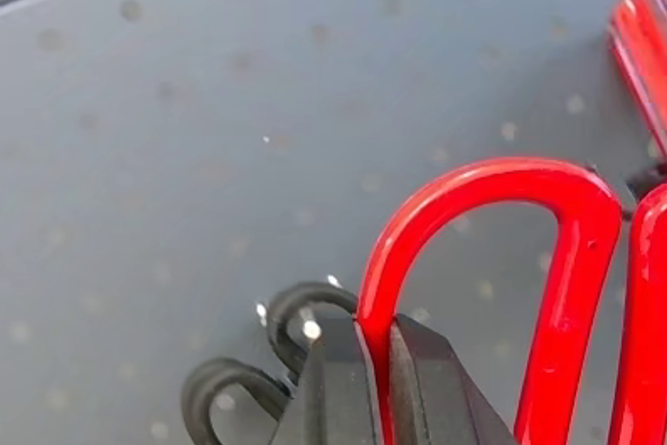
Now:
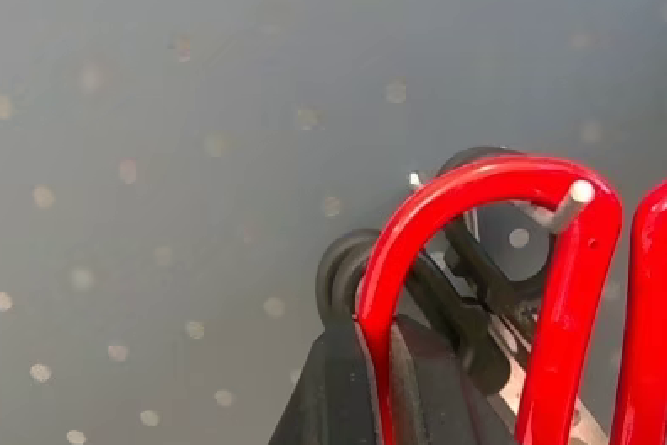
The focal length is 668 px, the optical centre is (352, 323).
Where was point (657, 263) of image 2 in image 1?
moved
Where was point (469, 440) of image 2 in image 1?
on the gripper
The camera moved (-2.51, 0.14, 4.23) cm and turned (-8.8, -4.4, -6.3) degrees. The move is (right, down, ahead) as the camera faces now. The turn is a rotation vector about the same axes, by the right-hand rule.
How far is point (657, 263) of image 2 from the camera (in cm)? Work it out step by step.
In image 1: it moved, so can't triangulate
Estimated depth ≈ 12.2 cm
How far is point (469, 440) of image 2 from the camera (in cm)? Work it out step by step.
In image 1: it moves with the camera, so can't triangulate
Estimated depth ≈ 9.8 cm
